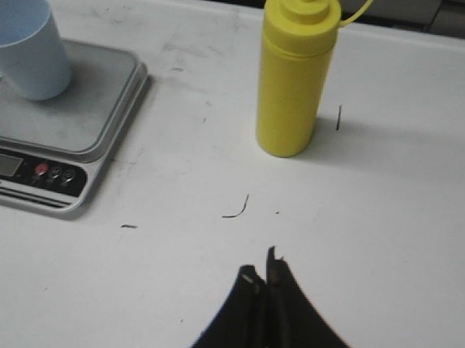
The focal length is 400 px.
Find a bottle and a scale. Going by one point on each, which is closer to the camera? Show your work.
Bottle: pixel (300, 27), depth ~ 29.9 cm
Scale: pixel (58, 141), depth ~ 40.0 cm
Compare the depths: 29.9 < 40.0
Closer to the camera: bottle
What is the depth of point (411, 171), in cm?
44.1
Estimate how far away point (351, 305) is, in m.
0.36
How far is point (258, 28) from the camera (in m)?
0.55
